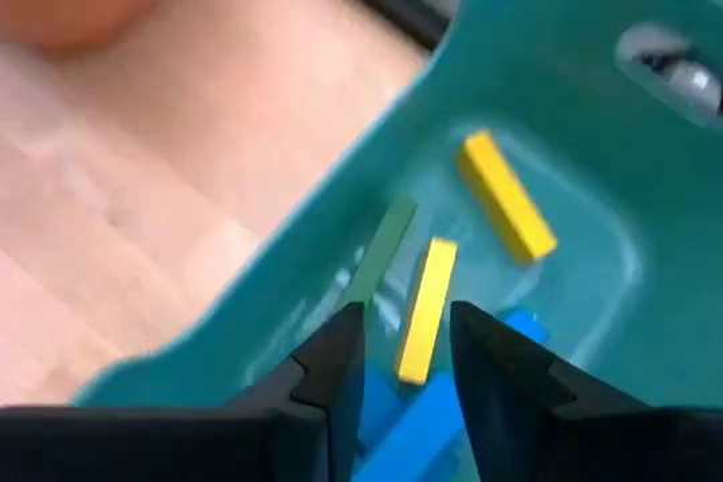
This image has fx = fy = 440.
[INFO] the yellow block located at (490, 178) overall length: 75 millimetres
[INFO] the yellow block located at (490, 178) measured width: 23 millimetres
[INFO] lens-to-yellow block located at (490, 178) distance: 237 millimetres
[INFO] farther target (the teal bin, the blue block located at (398, 461)): the teal bin
[INFO] est. distance the blue block located at (398, 461) to the yellow block located at (490, 178): 150 millimetres
